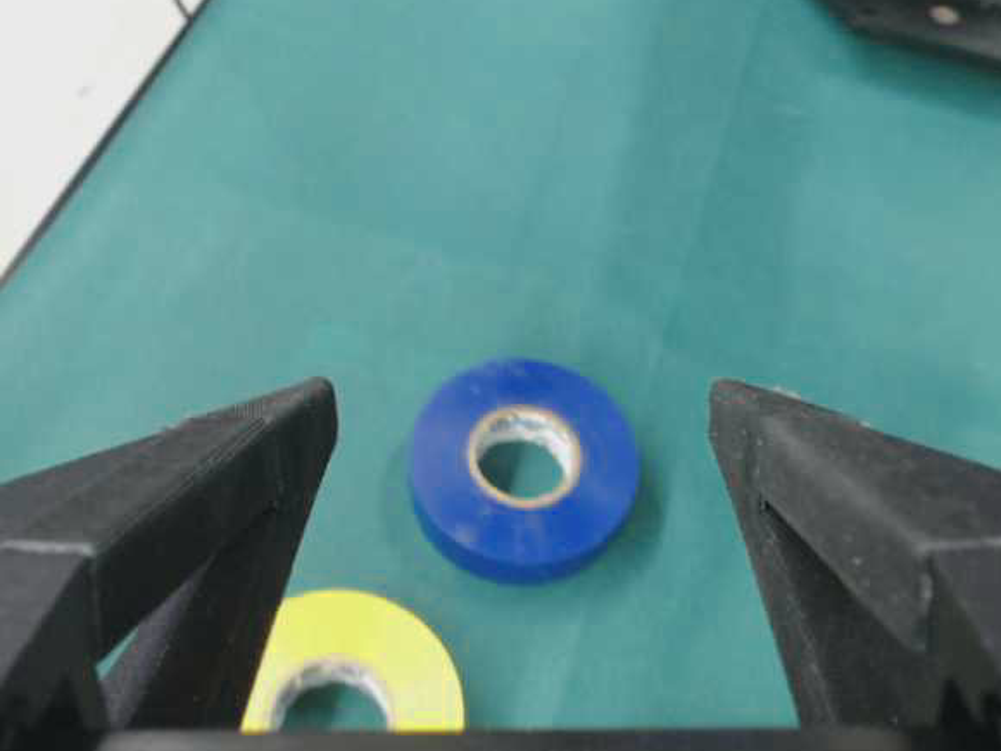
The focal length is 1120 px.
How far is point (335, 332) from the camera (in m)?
0.39
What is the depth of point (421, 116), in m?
0.45
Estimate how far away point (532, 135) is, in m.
0.45
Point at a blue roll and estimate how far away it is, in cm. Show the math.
Location: (504, 537)
Endpoints: (409, 470), (637, 470)
Size in pixels = 637 - 409 = 228 px
Actual size: about 7.1 cm
Distance from the camera = focal length * actual size / size in pixels = 1120 * 7.1 / 228 = 34.9 cm
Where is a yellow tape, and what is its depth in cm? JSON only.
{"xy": [351, 637], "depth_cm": 31.4}
